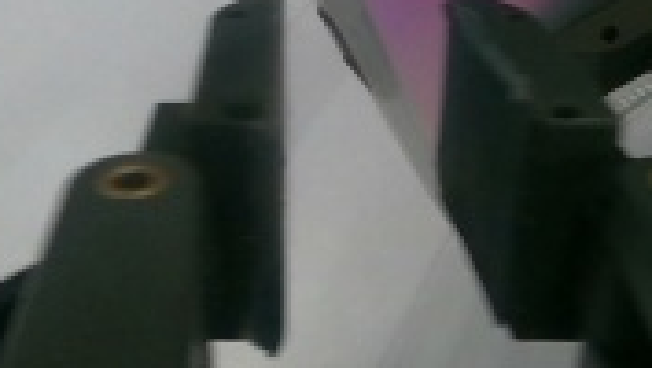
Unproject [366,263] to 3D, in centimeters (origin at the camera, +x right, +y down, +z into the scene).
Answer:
(1.4, 2.6, 26.9)

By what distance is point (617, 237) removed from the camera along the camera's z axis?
81 millimetres

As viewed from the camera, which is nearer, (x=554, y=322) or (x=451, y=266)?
(x=554, y=322)

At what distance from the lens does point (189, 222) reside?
0.250 feet

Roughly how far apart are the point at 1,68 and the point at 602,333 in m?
0.220

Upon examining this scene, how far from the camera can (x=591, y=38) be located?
0.141 m

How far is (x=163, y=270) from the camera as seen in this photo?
0.070 metres

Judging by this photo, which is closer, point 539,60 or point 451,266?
point 539,60

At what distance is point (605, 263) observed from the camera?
0.275 ft

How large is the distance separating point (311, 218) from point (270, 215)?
177 millimetres

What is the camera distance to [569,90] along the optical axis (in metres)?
0.090

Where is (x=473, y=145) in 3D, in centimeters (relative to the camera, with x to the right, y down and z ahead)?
(1.9, -0.5, 10.4)

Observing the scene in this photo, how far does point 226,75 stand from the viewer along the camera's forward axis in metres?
0.097

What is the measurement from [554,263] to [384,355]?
169 millimetres

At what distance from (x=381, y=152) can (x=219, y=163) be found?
20.7 cm

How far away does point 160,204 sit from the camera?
0.078 m

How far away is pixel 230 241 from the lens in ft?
0.303

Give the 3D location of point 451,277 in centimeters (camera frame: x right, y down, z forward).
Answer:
(4.3, 3.2, 28.0)

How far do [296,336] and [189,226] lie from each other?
0.585ft

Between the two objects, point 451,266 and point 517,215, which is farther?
point 451,266
